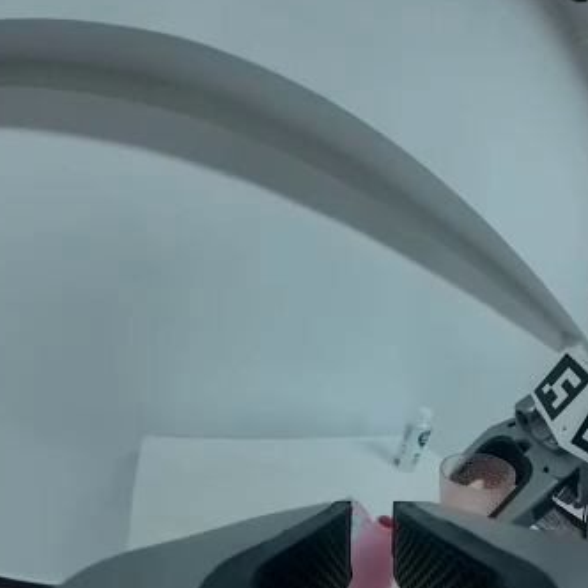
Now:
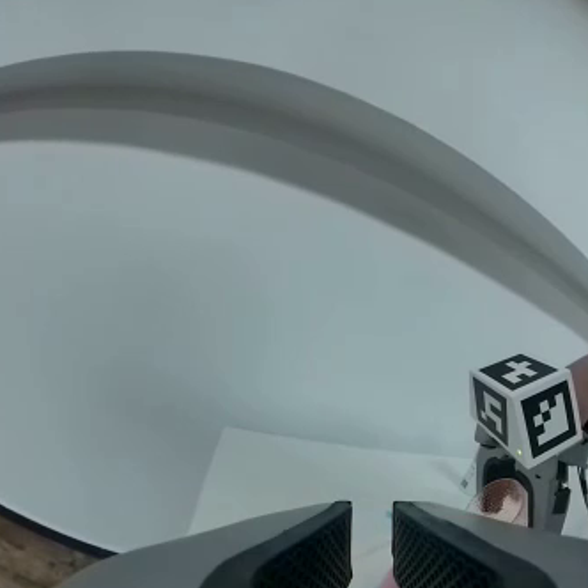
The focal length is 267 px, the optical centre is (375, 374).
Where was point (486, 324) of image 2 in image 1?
[416, 311]
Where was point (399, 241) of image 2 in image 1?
[326, 227]
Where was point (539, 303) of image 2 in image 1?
[467, 289]
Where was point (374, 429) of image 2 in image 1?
[309, 422]
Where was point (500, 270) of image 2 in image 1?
[429, 256]
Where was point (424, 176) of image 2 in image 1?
[353, 159]
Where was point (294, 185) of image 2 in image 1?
[214, 167]
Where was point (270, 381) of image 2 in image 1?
[195, 381]
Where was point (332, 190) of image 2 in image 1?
[255, 172]
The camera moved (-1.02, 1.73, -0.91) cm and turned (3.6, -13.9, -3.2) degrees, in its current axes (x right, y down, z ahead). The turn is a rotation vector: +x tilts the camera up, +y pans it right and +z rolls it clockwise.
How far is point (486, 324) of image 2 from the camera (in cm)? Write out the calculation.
Match in image 1: (416, 311)
Lens distortion: small
Without the rotation = (416, 311) rotated by (-3.6, 13.9, 3.2) degrees = (489, 329)
Disparity in y = 329 - 324 = 5 px, too small to triangulate
Depth ≈ 76.1 cm
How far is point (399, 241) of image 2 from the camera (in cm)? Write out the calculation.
Match in image 1: (326, 227)
Lens distortion: too large to triangulate
Depth ≈ 61.7 cm
